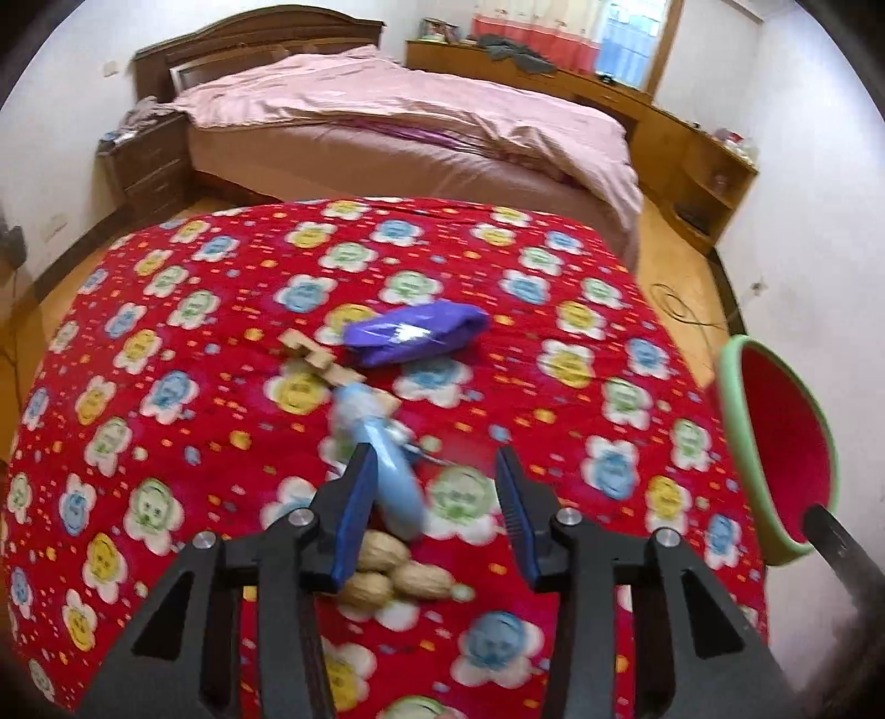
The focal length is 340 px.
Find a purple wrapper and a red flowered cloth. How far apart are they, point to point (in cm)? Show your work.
Purple wrapper: at (415, 332), depth ≈ 18.1 cm
Red flowered cloth: at (166, 310), depth ≈ 19.0 cm
Gap in the image plane ≈ 19.1 cm
Depth gap = 19.0 - 18.1 = 0.9 cm
Straight-line distance = √(gap in the image plane² + depth gap²) = √(19.1² + 0.9²) = 19.1 cm
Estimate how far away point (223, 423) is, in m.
0.15
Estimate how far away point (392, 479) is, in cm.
12.4
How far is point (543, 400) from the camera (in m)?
0.19
